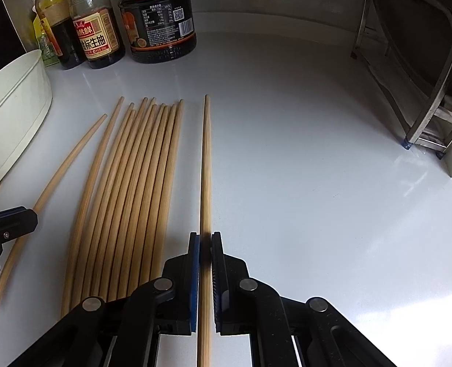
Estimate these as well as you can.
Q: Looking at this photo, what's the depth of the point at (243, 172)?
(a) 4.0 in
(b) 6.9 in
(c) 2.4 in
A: b
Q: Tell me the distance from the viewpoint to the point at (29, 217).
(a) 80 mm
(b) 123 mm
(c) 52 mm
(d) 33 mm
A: b
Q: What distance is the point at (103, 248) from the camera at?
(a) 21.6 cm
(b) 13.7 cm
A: b
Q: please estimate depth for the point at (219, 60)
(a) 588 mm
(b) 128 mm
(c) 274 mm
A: c
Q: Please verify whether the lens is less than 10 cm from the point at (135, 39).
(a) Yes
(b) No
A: b
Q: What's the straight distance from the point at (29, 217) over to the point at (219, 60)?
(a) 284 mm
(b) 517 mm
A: a
